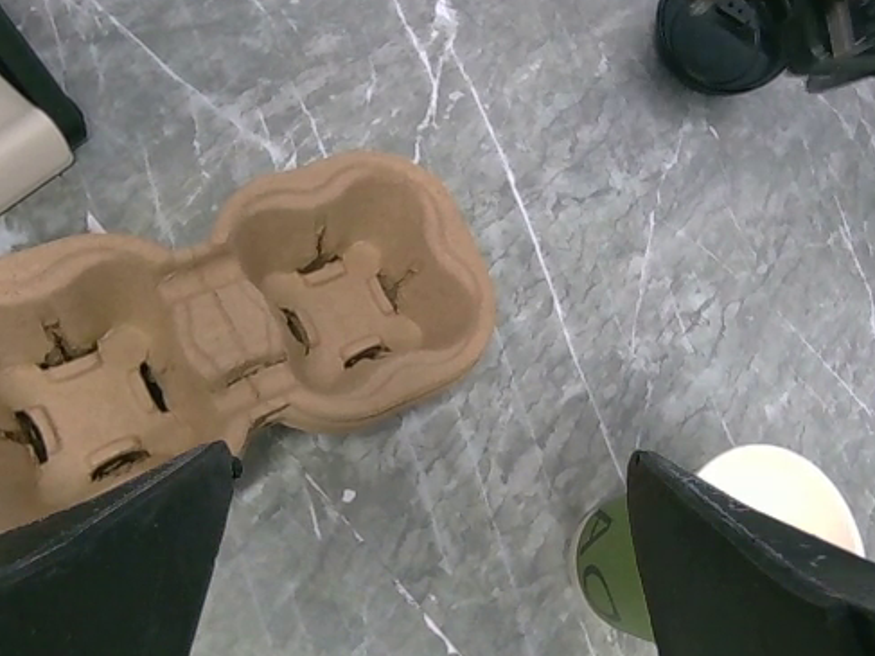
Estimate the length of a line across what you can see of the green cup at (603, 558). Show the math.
Actual size ≈ 5.3 cm
Opposite edges: (594, 511), (617, 627)
Apparent size = √((617 - 594)² + (627 - 511)²) = 118 px
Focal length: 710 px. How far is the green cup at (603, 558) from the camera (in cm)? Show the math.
Distance from the camera = focal length · actual size / apparent size = 710 · 5.3 / 118 = 31.9 cm
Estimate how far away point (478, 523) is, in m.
0.342
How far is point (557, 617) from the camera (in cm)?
34.3
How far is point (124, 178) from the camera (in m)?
0.328
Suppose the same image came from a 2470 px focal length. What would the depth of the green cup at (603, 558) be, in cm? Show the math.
Distance from the camera = focal length · actual size / apparent size = 2470 · 5.3 / 118 = 110.9 cm
